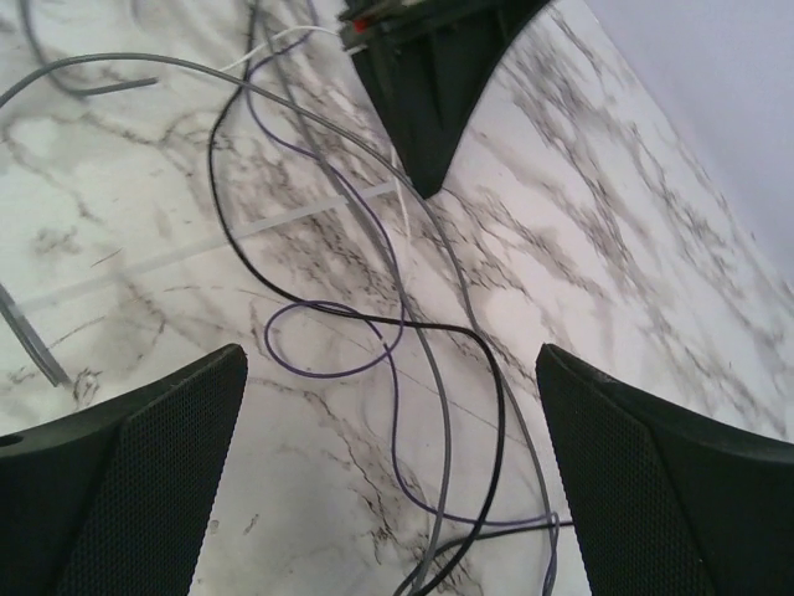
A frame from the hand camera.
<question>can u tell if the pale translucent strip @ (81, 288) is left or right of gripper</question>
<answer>left</answer>
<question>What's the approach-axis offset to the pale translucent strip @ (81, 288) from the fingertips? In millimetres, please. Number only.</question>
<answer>48</answer>
